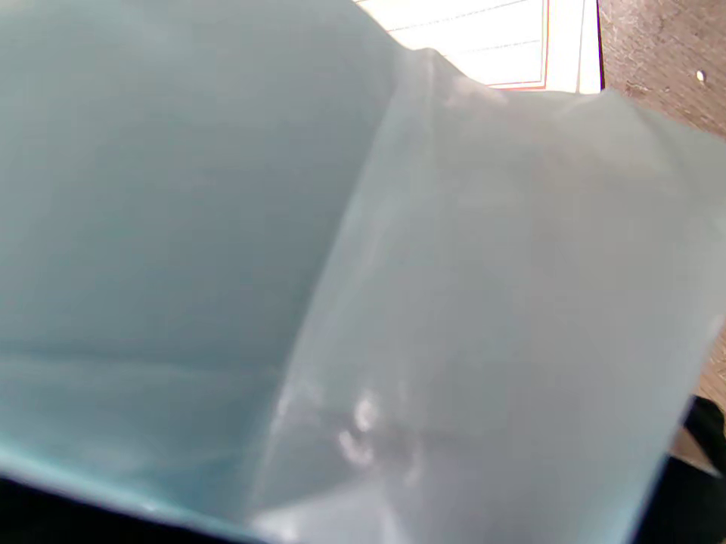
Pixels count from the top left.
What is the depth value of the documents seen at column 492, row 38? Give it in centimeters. Looks like 19.1cm.
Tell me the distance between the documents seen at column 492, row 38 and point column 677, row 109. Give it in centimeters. Just about 8.9cm.
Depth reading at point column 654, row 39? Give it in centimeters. About 13.8cm from the camera.
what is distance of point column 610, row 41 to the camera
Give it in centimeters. Around 15.1cm.
